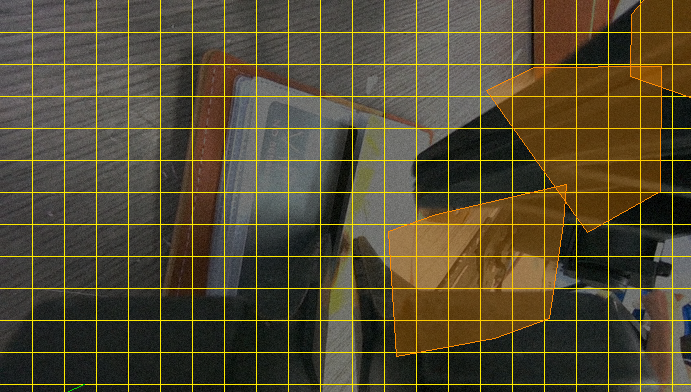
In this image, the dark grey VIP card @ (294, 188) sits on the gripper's left.
